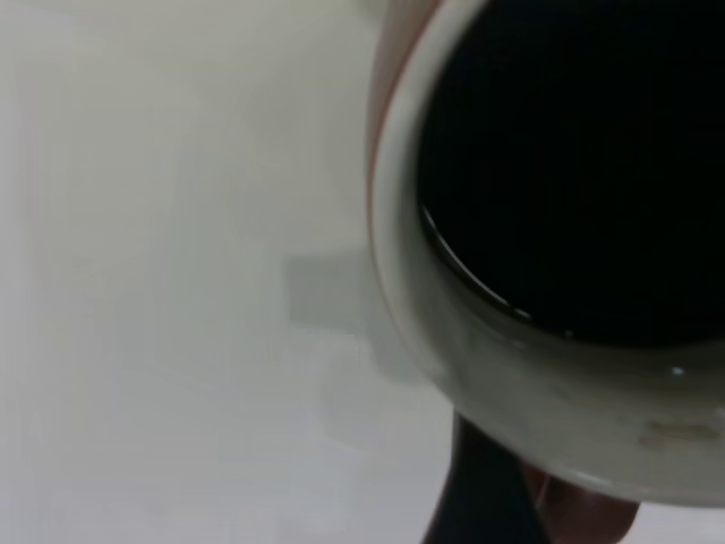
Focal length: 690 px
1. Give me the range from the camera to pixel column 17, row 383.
24.5 centimeters
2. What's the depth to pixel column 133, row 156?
20.1 centimeters
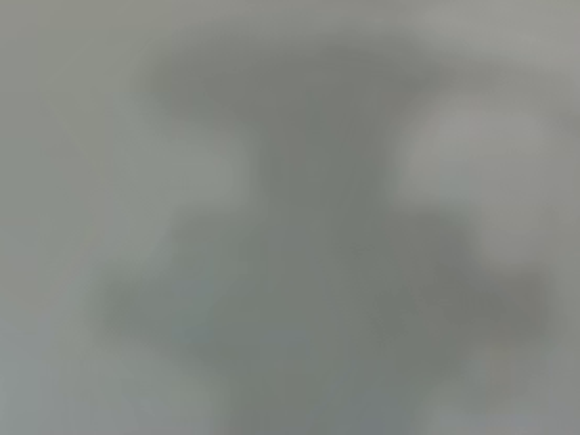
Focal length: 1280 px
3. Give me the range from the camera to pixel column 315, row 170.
49.9 centimeters
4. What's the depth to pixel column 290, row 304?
50.4 centimeters
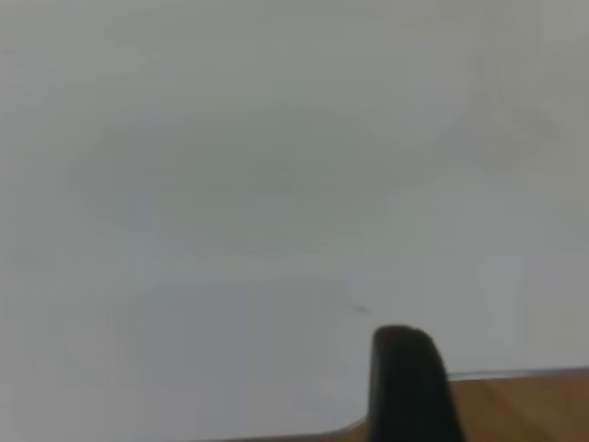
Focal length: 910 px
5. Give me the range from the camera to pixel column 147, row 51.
53.1 centimeters
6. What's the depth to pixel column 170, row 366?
47.1 centimeters
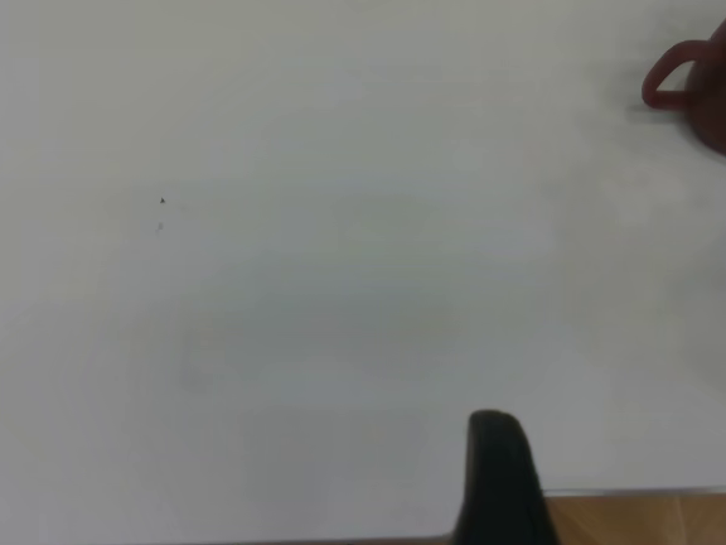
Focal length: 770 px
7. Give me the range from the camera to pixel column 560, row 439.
47.5 centimeters
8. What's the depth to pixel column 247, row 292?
52.4 centimeters
